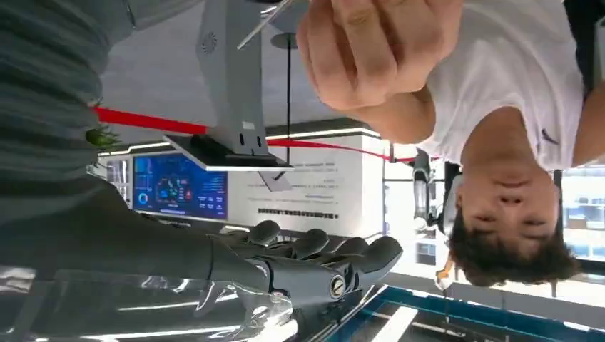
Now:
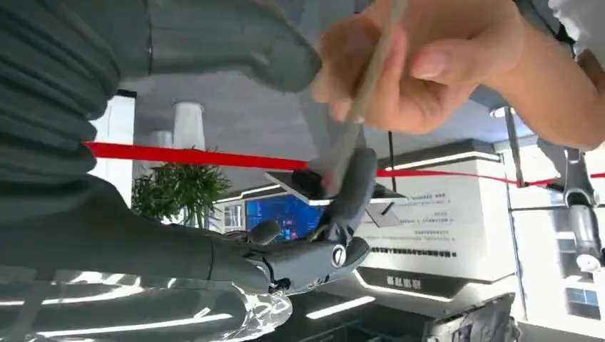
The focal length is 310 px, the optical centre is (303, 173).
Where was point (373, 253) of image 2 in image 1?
[266, 213]
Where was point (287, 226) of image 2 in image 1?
[180, 186]
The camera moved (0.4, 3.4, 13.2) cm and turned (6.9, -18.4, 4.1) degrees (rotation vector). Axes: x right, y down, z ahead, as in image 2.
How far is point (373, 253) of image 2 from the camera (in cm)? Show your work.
In image 1: (266, 213)
Lens distortion: small
Without the rotation = (266, 213) rotated by (-6.9, 18.4, -4.1) degrees = (371, 252)
Shift in x = 371 - 373 = -2 px, too small to triangulate
Depth by eye ≈ 634.0 cm
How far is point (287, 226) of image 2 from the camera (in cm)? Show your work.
In image 1: (180, 186)
Lens distortion: small
Without the rotation = (180, 186) rotated by (-6.9, 18.4, -4.1) degrees = (287, 227)
Shift in y = 227 - 226 = 1 px, too small to triangulate
Depth by eye ≈ 845.8 cm
